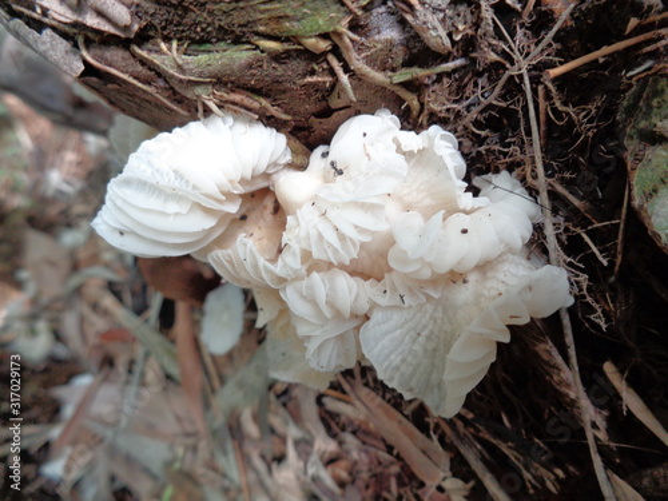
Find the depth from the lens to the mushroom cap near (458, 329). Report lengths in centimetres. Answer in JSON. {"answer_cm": 14.3}
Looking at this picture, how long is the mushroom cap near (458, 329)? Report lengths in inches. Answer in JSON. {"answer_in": 1.9}
